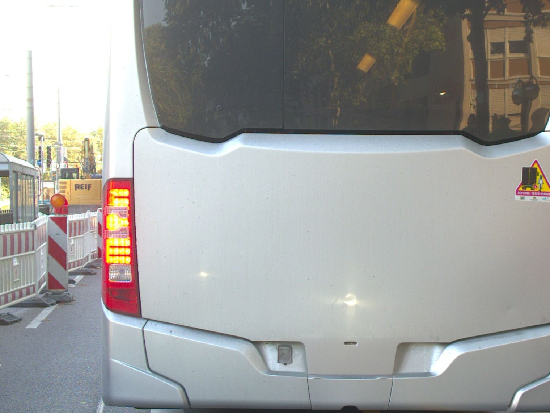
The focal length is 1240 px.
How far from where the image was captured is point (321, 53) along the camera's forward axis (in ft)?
19.9

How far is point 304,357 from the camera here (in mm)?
6084

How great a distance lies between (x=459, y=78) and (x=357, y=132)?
0.57 m

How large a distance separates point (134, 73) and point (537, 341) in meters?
2.38

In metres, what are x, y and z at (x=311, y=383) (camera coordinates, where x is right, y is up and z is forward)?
(0.17, -0.86, 6.03)

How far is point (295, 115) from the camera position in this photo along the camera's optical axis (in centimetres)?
610

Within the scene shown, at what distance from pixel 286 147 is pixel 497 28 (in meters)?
1.19

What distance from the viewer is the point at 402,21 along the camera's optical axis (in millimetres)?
6029

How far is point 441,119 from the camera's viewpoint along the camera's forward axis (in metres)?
6.13

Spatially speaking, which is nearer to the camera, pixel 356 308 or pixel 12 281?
pixel 356 308

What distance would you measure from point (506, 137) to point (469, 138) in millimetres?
179

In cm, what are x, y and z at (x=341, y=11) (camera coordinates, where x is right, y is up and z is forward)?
(32, 95, 605)

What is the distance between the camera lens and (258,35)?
608 cm

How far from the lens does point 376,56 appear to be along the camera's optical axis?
6069mm

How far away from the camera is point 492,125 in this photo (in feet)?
19.9

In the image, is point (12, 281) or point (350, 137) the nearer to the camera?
point (350, 137)

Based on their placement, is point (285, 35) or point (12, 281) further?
point (12, 281)

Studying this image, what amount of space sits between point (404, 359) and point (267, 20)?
1.78m

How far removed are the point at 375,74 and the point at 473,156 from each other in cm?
62

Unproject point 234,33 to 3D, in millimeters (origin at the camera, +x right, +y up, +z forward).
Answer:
(-199, 840, 6078)

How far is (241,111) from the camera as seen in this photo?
6051mm
